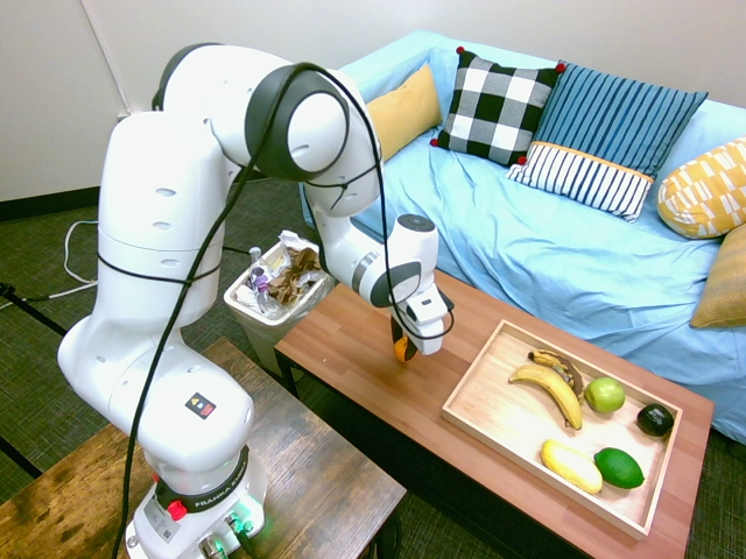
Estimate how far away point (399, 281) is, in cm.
76.9
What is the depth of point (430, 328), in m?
0.882
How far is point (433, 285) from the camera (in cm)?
89.6
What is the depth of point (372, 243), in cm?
82.5
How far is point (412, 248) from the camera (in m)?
0.793
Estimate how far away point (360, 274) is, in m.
0.792
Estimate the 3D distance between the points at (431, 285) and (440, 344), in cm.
11.8
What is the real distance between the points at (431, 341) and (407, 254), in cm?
20.2
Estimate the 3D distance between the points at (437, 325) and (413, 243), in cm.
18.3
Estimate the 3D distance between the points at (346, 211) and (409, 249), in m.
0.217
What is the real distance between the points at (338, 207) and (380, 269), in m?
0.201
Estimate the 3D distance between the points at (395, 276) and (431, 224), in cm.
12.4
